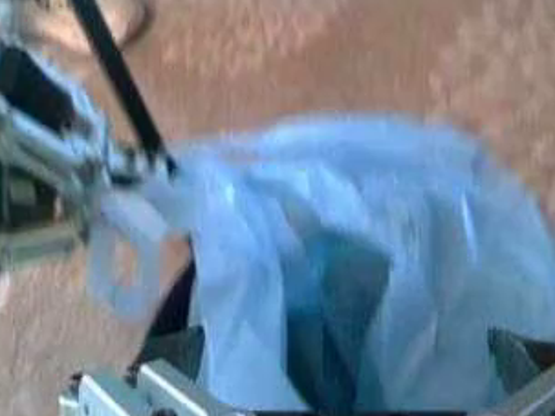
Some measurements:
**From where this photo was taken, how far away is the point at (486, 32)?**
The camera is 75.4 centimetres from the point at (486, 32).

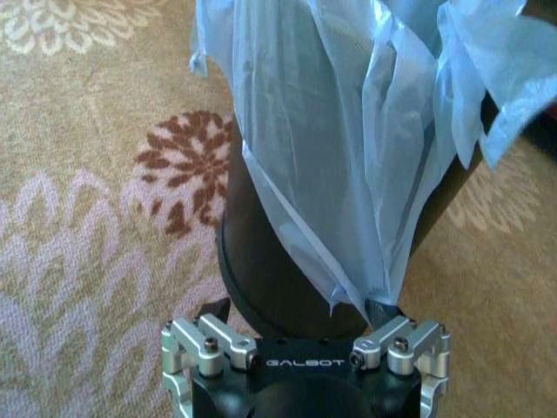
**From where this photo was taken, how far away is the point at (171, 117)?**
The camera is 47.1 centimetres from the point at (171, 117).

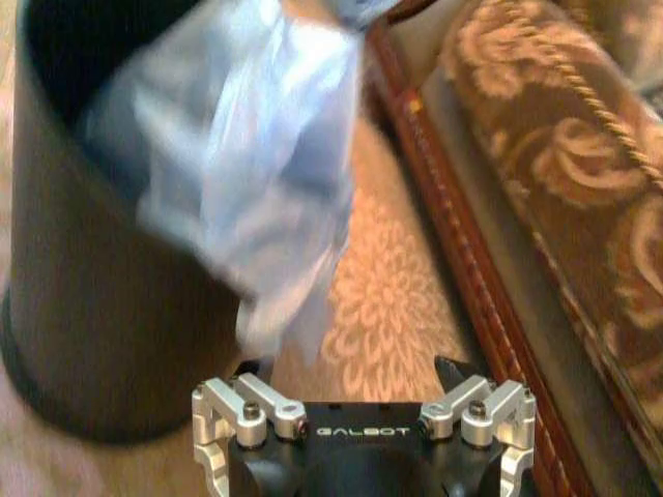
**From where this photo was taken, how far away is the point at (125, 415)?**
The camera is 29.1 centimetres from the point at (125, 415).

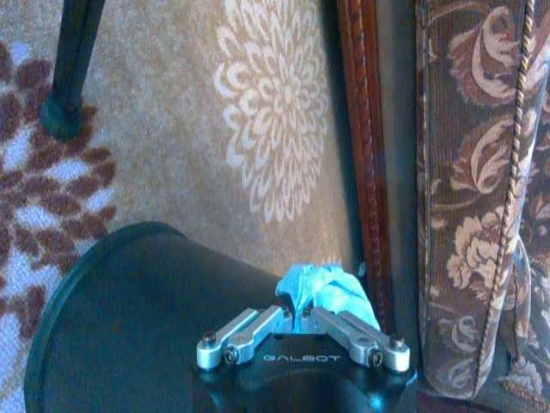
**From where this photo was taken, how far away is the point at (527, 229)?**
The camera is 123.8 centimetres from the point at (527, 229).

